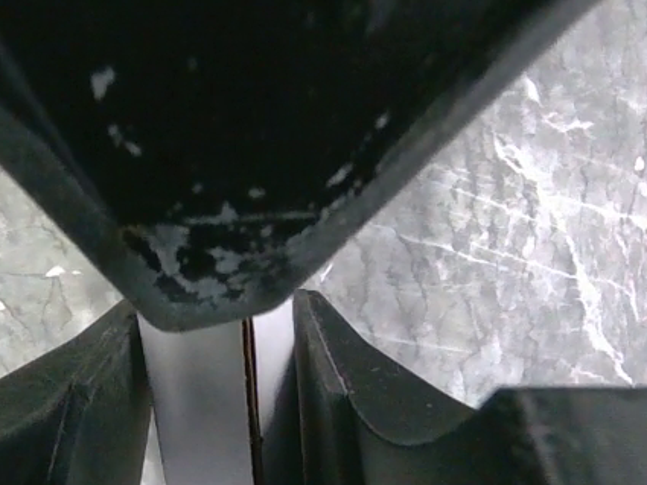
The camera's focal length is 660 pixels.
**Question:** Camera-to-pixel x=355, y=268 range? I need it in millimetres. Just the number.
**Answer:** 212

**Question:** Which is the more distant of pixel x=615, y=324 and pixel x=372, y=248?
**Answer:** pixel x=615, y=324

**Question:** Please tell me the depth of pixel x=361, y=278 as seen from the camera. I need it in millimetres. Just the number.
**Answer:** 214

